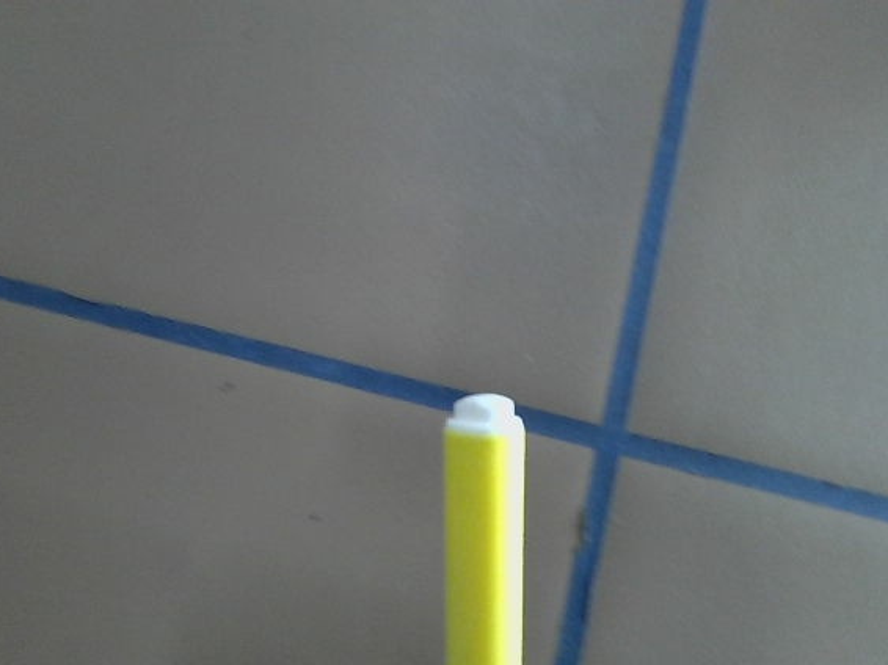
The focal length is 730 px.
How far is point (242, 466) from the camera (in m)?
0.30
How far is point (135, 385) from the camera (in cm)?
30.7
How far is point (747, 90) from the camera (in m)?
0.32
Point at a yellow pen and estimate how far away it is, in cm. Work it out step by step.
Position in the image: (484, 432)
Edge pixels: (446, 573), (521, 573)
Size in pixels = 521 - 446 = 75 px
Actual size ~ 1.3 cm
Depth = focal length * actual size / size in pixels = 730 * 1.3 / 75 = 12.7 cm
